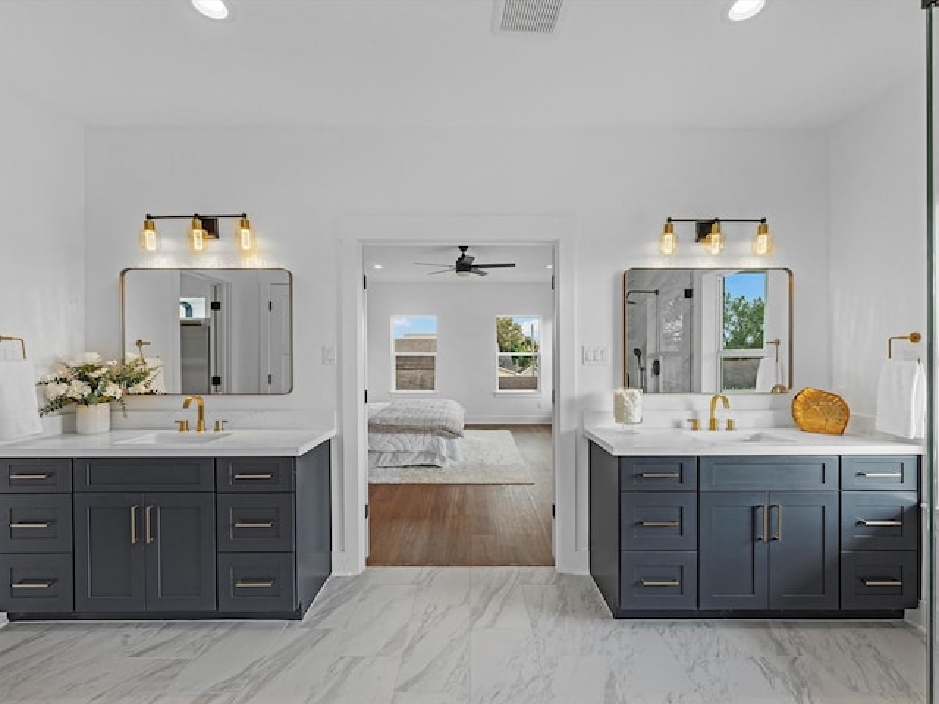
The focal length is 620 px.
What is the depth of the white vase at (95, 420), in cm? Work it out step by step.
Opposite edges: (75, 419), (111, 419)
True span ≈ 19.2 cm
Span in the image = 111 - 75 = 36 px
Distance = focal length * true span / span in the image = 620 * 19.2 / 36 = 330.7 cm
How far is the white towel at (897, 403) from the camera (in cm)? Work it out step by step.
Opposite edges: (904, 359), (899, 437)
True span ≈ 36.1 cm
Span in the image = sqrt((904 - 899)^2 + (437 - 359)^2) = 78 px
Distance = focal length * true span / span in the image = 620 * 36.1 / 78 = 286.9 cm
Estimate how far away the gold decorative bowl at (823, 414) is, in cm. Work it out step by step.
Opposite edges: (790, 411), (850, 411)
True span ≈ 31.7 cm
Span in the image = 850 - 790 = 60 px
Distance = focal length * true span / span in the image = 620 * 31.7 / 60 = 327.6 cm
